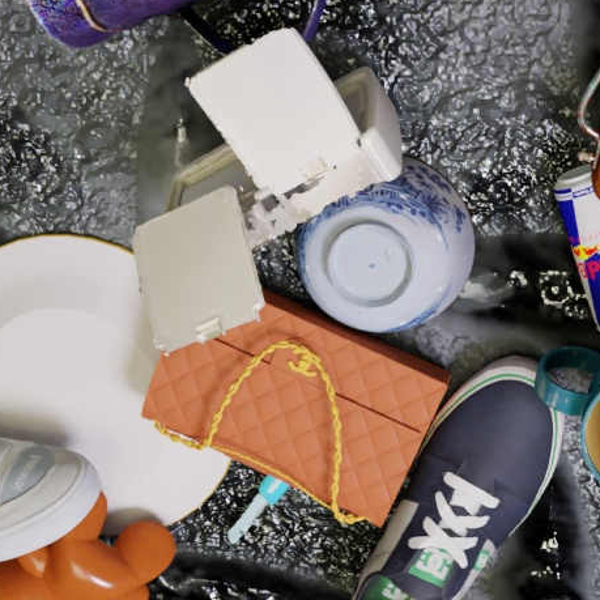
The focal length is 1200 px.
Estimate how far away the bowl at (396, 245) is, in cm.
72.5
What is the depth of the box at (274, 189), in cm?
63.0
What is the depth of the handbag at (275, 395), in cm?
76.2
